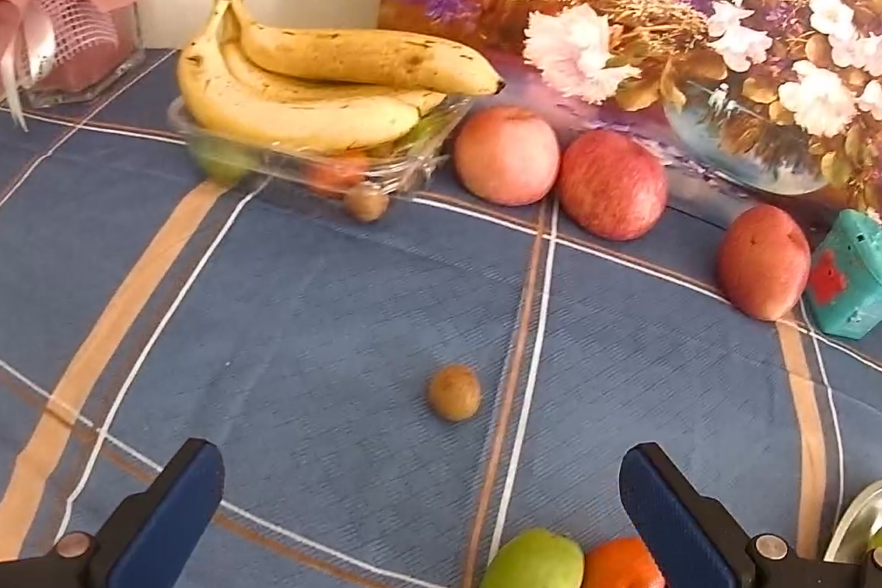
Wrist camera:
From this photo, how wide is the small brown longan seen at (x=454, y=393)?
1.0 inches

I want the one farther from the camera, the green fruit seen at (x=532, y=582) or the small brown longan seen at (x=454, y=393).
the small brown longan

